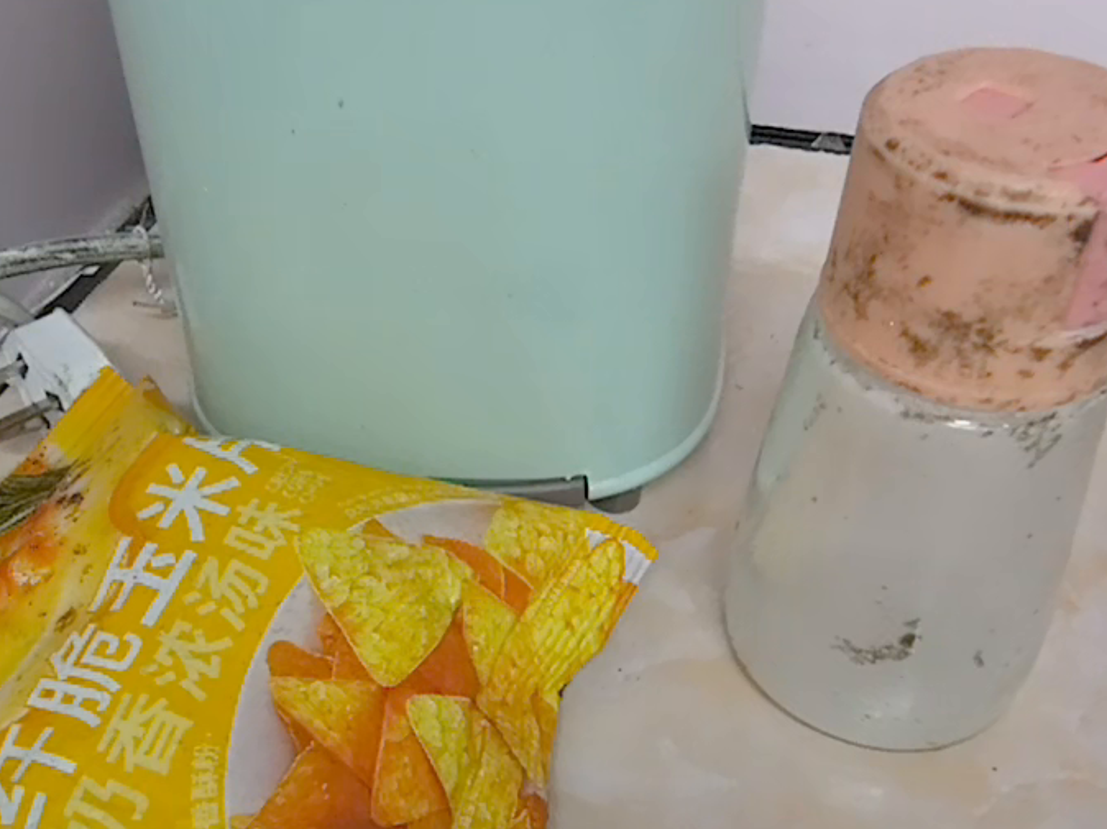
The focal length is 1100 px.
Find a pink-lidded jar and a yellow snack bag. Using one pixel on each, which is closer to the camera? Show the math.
Pink-lidded jar: pixel (1019, 169), depth ≈ 15.3 cm
Yellow snack bag: pixel (176, 729), depth ≈ 17.4 cm
Comparison: 15.3 < 17.4
Closer to the camera: pink-lidded jar
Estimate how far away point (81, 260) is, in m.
0.343
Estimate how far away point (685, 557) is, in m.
0.254
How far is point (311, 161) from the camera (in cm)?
20.4
